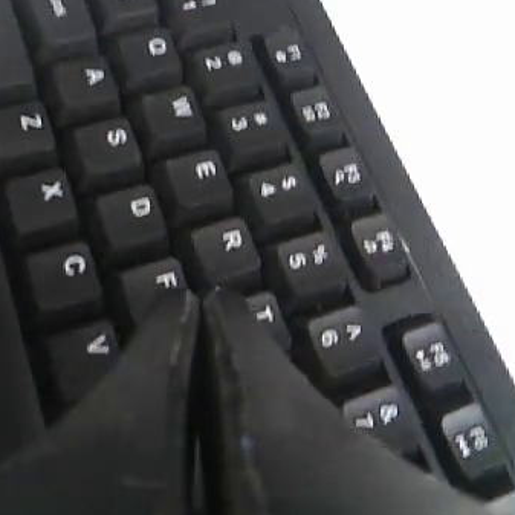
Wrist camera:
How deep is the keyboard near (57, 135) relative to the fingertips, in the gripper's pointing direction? 78 millimeters
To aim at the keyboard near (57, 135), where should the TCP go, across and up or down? left: 34 millimeters / up: 17 millimeters
